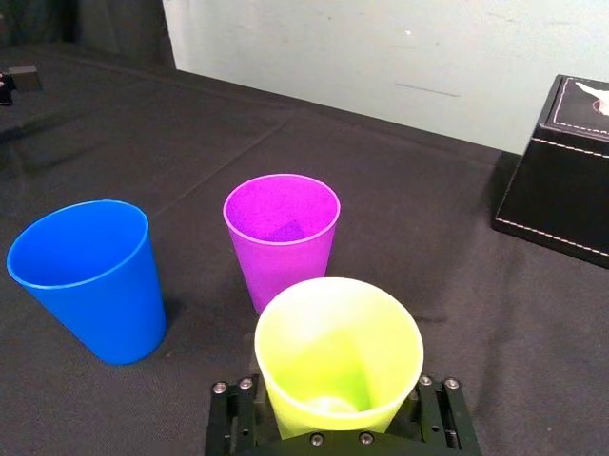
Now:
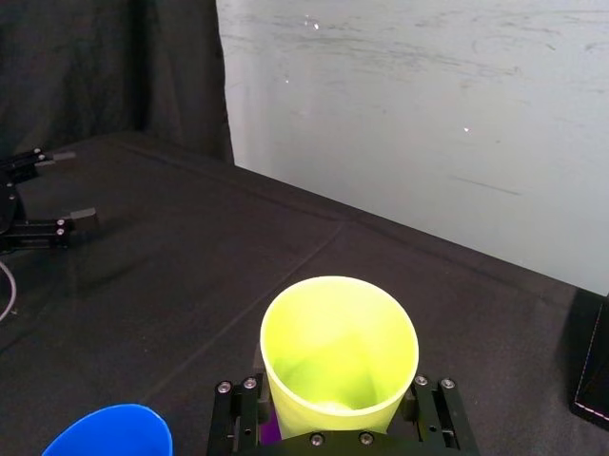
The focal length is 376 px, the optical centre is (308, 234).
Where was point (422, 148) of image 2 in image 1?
[366, 56]
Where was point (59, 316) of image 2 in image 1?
[8, 193]
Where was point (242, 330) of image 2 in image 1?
[202, 192]
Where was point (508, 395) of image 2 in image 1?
[444, 222]
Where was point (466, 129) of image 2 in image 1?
[408, 32]
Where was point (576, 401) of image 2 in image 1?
[496, 217]
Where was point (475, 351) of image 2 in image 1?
[416, 196]
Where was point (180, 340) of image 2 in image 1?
[141, 203]
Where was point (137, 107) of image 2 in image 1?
[63, 16]
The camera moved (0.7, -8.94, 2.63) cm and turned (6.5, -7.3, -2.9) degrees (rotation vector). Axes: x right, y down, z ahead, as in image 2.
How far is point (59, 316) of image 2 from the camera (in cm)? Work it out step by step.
Same point in image 1: (8, 193)
Lens distortion: small
Without the rotation = (8, 193) rotated by (-6.5, 7.3, 2.9) degrees = (82, 225)
Shift in y = 225 - 316 = -91 px
Pixels from centre = 225 - 234 = -9 px
Depth = (focal length * move down - pixels from centre * move ahead) / shift = (376 * (-8.94) - (-9) * 2.63) / (-91) = (-3361.44 - (-23.67)) / (-91) = -3337.77 / (-91) = 36.7 cm
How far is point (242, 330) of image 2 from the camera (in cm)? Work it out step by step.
Same point in image 1: (202, 192)
Lens distortion: small
Without the rotation = (202, 192) rotated by (-6.5, 7.3, 2.9) degrees = (254, 231)
Shift in y = 231 - 330 = -99 px
Pixels from centre = 231 - 234 = -3 px
Depth = (focal length * move down - pixels from centre * move ahead) / shift = (376 * (-8.94) - (-3) * 2.63) / (-99) = (-3361.44 - (-7.89)) / (-99) = -3353.55 / (-99) = 33.9 cm
